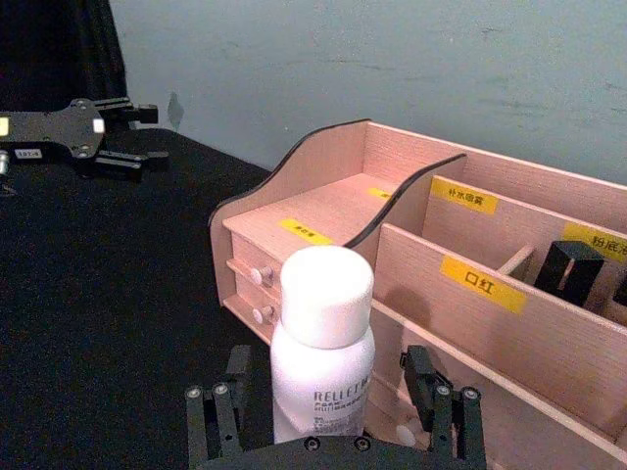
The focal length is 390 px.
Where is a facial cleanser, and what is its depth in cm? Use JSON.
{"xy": [322, 363], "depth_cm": 14.2}
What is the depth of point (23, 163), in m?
0.324
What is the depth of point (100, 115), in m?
0.366
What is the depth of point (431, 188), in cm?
29.2
